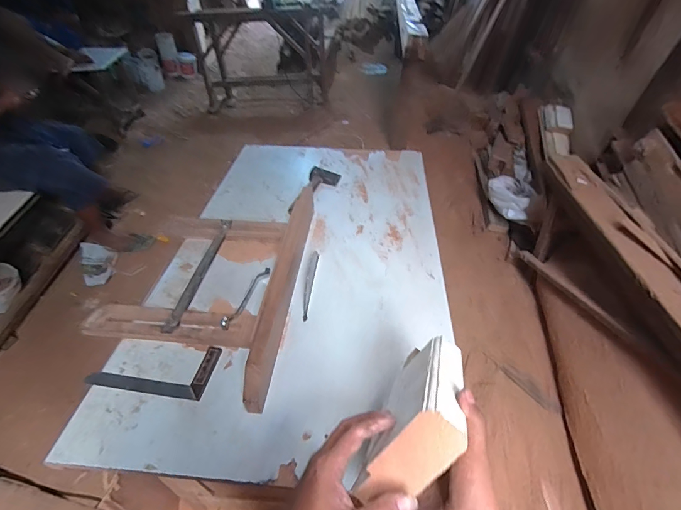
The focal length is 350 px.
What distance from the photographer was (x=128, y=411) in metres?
0.662

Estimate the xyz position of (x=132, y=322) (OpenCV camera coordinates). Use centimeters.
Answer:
(-48.1, 15.6, 82.0)

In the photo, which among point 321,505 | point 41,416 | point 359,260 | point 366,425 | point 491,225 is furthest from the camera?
point 491,225

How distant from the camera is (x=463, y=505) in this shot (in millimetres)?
326

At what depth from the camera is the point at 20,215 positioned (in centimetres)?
151.0

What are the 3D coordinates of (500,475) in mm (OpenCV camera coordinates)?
(550, 757, 1218)

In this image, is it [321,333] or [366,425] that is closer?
[366,425]

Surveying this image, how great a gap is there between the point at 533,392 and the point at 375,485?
1.336 m

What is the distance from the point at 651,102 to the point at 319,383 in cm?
165.2

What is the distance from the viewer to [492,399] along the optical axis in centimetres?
142.5

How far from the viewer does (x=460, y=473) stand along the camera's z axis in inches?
13.32

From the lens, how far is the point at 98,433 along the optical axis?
631 millimetres

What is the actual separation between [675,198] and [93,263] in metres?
2.578

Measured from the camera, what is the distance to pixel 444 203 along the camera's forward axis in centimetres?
229.7

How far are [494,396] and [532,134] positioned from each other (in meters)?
1.422

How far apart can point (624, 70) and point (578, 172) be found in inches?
19.44

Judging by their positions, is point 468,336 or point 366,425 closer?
point 366,425

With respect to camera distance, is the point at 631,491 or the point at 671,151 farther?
the point at 671,151

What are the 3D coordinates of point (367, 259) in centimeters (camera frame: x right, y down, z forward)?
(7.2, 1.1, 96.1)

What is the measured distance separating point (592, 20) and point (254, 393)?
2116mm

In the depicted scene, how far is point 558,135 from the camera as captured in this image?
1850mm

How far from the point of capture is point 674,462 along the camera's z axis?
0.933 metres

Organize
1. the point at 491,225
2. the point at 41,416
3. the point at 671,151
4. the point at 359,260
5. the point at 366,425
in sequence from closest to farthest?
1. the point at 366,425
2. the point at 359,260
3. the point at 671,151
4. the point at 41,416
5. the point at 491,225
